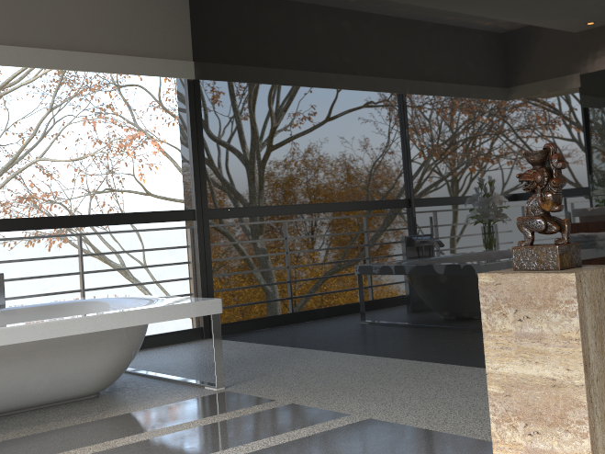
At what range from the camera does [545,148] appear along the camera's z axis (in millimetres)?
2481

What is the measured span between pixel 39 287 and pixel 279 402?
13.2 feet

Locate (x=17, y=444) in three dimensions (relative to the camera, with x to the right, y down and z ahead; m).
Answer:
(-1.27, 0.97, 3.65)

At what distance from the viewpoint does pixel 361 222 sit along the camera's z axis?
5.40 meters

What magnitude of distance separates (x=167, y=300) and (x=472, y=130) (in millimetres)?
2004

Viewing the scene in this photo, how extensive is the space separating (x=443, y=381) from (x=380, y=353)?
956 millimetres

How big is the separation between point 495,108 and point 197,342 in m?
3.26

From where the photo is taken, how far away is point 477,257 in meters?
4.71

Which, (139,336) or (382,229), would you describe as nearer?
(139,336)

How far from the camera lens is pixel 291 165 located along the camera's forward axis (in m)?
5.91

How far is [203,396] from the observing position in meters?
4.44

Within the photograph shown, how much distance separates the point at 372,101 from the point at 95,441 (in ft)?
9.08

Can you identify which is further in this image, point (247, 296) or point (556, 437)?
point (247, 296)

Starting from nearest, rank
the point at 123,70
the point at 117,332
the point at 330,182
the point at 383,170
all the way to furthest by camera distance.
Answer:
the point at 117,332 < the point at 383,170 < the point at 330,182 < the point at 123,70

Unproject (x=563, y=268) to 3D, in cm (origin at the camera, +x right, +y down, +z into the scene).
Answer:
(76, 12, 241)

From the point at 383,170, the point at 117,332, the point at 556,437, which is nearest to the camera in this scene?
the point at 556,437

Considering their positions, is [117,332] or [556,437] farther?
[117,332]

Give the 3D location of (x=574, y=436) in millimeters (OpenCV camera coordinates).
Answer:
(746, 575, 2307)

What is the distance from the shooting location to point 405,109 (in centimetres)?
505

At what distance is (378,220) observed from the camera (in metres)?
5.28

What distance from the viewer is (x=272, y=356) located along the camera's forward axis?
5677 mm

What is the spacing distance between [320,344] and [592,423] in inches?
140

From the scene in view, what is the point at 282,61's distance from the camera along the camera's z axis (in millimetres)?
5921
